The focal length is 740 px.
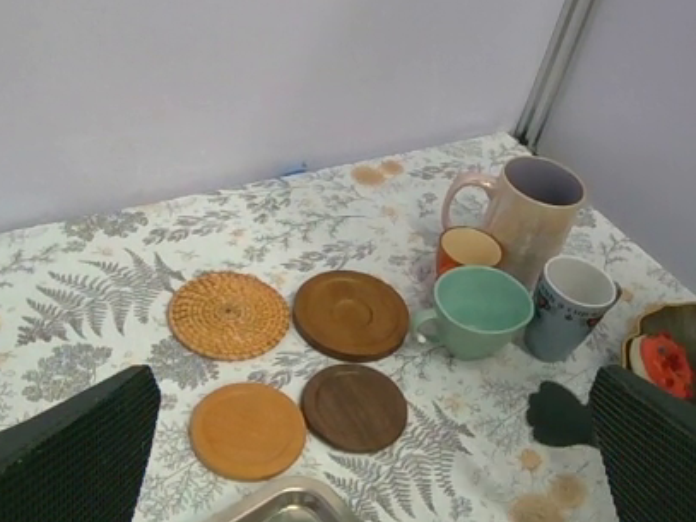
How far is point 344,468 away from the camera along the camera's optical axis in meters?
0.572

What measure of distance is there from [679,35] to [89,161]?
66.0 centimetres

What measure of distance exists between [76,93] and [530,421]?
490 millimetres

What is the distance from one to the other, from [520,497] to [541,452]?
0.170ft

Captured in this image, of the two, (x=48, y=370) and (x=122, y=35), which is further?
(x=122, y=35)

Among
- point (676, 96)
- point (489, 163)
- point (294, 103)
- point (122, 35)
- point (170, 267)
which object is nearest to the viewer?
point (122, 35)

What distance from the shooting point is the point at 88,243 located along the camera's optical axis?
70.9 centimetres

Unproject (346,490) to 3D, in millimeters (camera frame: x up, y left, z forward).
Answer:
(-175, 1, 557)

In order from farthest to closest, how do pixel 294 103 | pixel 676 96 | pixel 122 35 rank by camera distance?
pixel 676 96 > pixel 294 103 > pixel 122 35

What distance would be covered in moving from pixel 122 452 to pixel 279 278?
0.593 meters

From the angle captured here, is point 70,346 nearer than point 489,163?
Yes

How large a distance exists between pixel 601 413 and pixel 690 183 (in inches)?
32.34

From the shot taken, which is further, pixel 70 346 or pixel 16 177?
pixel 16 177

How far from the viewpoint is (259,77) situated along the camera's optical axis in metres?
0.746

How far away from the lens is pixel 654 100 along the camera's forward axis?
881mm

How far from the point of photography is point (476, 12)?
0.849 meters

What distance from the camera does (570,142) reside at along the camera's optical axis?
100.2 centimetres

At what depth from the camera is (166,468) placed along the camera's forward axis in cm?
54.6

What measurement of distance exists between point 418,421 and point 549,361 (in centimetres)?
16.0

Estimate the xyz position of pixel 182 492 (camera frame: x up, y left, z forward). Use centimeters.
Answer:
(-16.7, 11.9, 53.3)

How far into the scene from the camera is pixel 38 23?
59.9cm

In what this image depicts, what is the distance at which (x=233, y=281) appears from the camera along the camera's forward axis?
70.2 centimetres

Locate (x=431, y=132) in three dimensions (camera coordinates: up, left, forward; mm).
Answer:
(164, -109, 944)
